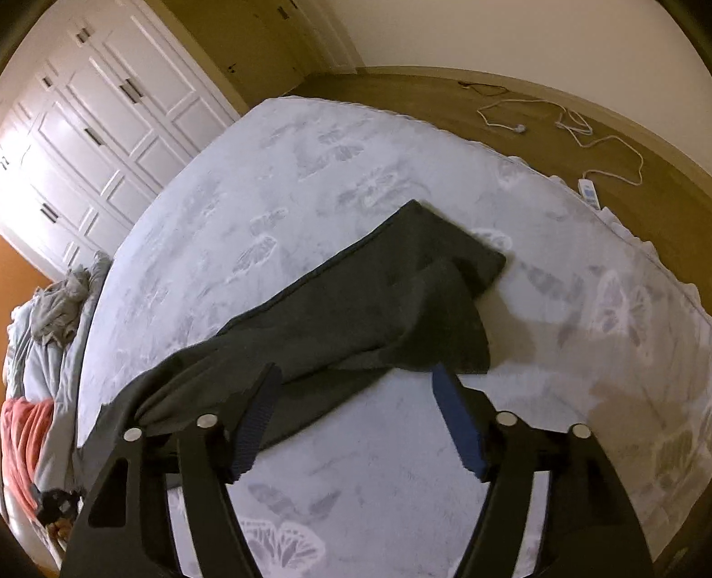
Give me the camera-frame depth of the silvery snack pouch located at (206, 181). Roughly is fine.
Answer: This image doesn't seem to have a silvery snack pouch in it.
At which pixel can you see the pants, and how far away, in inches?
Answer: (357, 305), 9 inches
